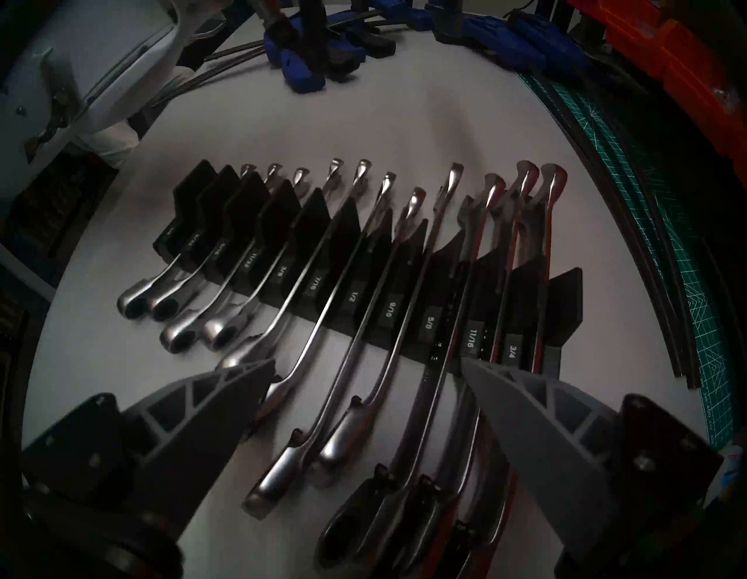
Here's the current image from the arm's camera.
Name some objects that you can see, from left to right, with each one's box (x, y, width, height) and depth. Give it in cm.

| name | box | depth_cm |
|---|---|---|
| silver ratcheting wrench | [117, 164, 139, 156] | 13.5 |
| silver ratcheting wrench | [146, 168, 162, 154] | 13.7 |
| silver ratcheting wrench | [160, 159, 183, 194] | 12.8 |
| silver ratcheting wrench | [201, 158, 142, 193] | 13.0 |
| silver ratcheting wrench | [217, 160, 154, 208] | 13.0 |
| silver ratcheting wrench | [243, 187, 182, 332] | 10.8 |
| blue clamp | [264, 15, 102, 79] | 24.8 |
| silver ratcheting wrench | [310, 163, 154, 322] | 11.1 |
| silver ratcheting wrench | [315, 180, 190, 388] | 9.0 |
| silver ratcheting wrench | [400, 161, 140, 413] | 10.6 |
| blue clamp | [406, 8, 27, 24] | 34.6 |
| silver ratcheting wrench | [459, 163, 108, 416] | 9.5 |
| blue clamp | [462, 14, 85, 56] | 29.5 |
| blue clamp | [507, 11, 86, 68] | 25.5 |

